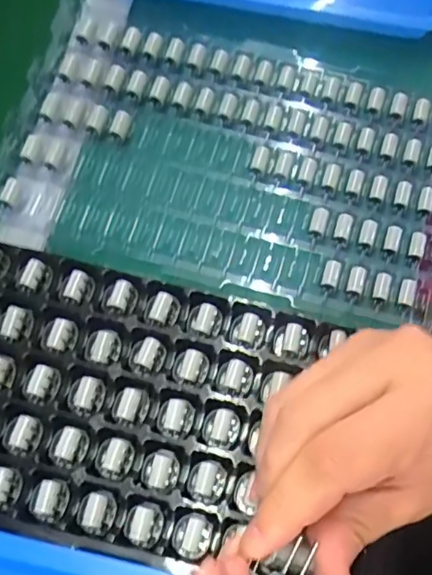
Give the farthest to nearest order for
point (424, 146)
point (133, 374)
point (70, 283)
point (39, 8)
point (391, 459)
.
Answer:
point (39, 8) > point (424, 146) > point (70, 283) > point (133, 374) > point (391, 459)

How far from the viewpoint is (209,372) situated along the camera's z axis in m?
0.396

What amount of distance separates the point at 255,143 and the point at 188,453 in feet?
0.857

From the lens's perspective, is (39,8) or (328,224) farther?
(39,8)

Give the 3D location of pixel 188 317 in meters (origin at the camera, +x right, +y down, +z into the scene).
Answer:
(-0.019, 0.024, 0.418)

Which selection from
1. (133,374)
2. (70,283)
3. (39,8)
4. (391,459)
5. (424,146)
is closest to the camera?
(391,459)

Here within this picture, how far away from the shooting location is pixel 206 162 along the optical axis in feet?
1.588

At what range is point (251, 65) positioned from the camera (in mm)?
524

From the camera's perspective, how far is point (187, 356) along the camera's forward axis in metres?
0.398

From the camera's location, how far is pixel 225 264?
1.464 ft

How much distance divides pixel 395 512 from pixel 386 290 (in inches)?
9.63

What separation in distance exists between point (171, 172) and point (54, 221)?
99 millimetres

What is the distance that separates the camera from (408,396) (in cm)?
18.1

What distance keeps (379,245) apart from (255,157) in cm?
12.6

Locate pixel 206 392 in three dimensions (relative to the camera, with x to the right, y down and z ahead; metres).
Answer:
(-0.007, 0.073, 0.380)

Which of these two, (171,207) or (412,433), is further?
(171,207)

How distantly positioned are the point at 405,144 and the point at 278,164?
11.0 cm

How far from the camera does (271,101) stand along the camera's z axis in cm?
50.8

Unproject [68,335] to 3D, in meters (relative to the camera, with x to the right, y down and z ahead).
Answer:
(-0.102, 0.036, 0.403)

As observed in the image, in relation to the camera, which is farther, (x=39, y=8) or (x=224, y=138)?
(x=39, y=8)

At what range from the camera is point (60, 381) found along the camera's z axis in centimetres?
39.9

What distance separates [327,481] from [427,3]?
582 millimetres

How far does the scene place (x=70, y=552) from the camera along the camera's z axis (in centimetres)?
33.1
